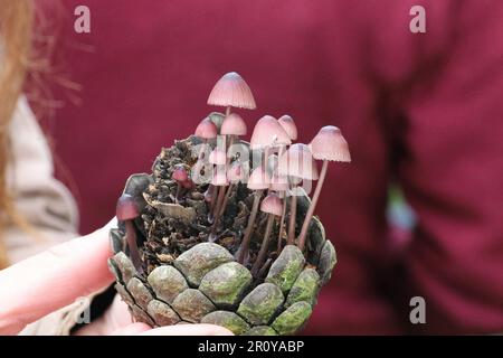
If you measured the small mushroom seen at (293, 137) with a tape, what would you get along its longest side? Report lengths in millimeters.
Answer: 54 millimetres
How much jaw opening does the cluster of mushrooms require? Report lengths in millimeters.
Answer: 92 millimetres
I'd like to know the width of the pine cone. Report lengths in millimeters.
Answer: 83 millimetres
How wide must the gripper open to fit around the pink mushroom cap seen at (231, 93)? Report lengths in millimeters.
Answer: 17 millimetres
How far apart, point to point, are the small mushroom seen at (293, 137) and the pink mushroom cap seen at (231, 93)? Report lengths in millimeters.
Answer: 30 millimetres
